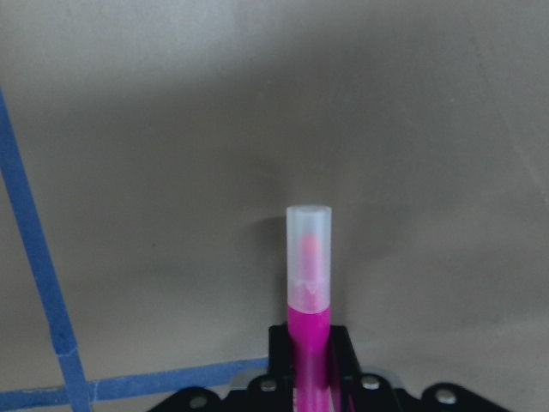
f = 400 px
Q: Let me know the depth of the spot at pixel 340,328. (in m)
A: 0.152
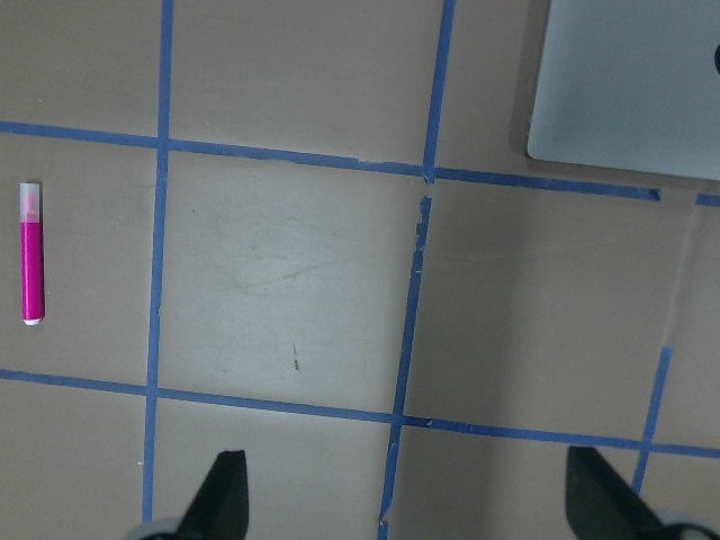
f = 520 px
Q: Let me know the depth of the spot at pixel 701,285. (in m)
A: 0.464
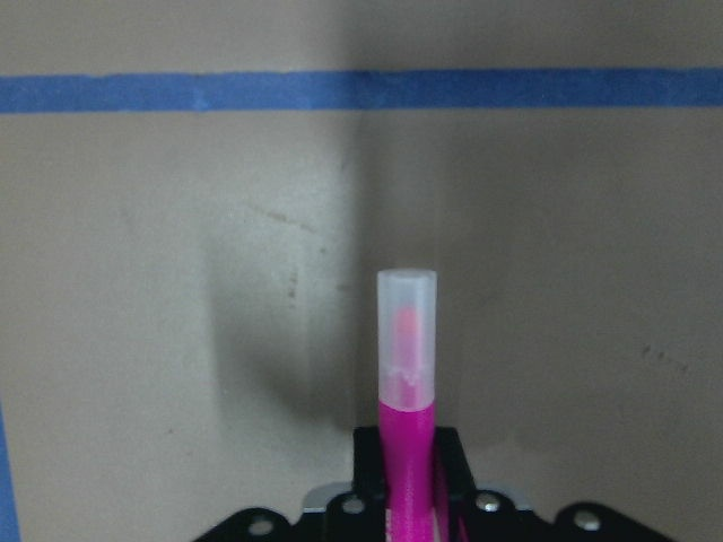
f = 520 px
Q: Let me know the depth of the spot at pixel 92,334. (in m)
A: 0.159
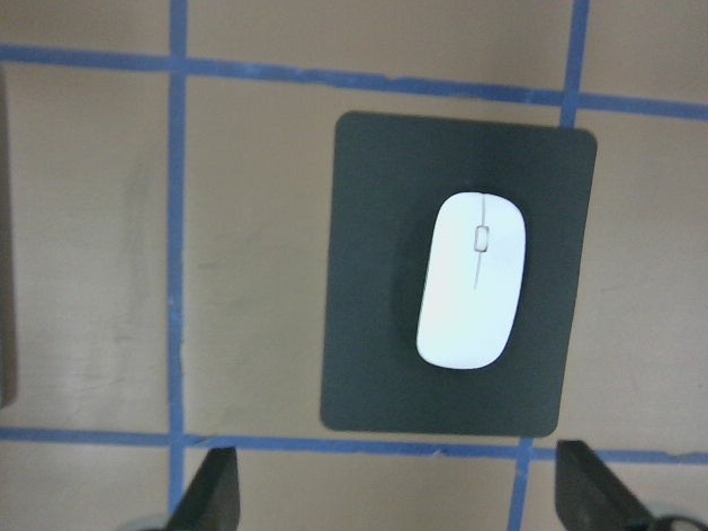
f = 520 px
Q: Let me know the depth of the spot at pixel 592,239. (in m)
A: 0.333
